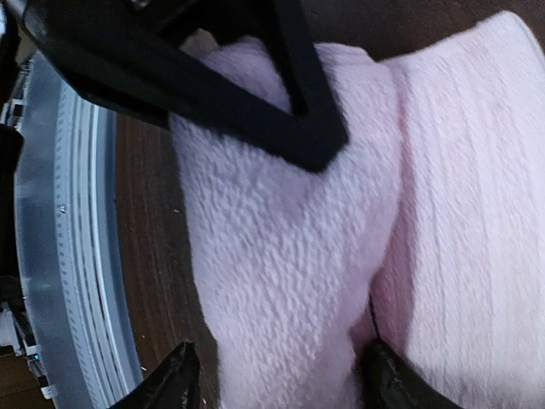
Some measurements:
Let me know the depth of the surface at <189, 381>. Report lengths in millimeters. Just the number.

83

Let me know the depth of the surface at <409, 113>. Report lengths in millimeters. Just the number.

79

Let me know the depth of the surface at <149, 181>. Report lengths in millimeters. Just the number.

168

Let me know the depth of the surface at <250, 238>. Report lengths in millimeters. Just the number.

61

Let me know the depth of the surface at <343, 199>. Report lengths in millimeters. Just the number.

66

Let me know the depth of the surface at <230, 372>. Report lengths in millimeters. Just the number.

61

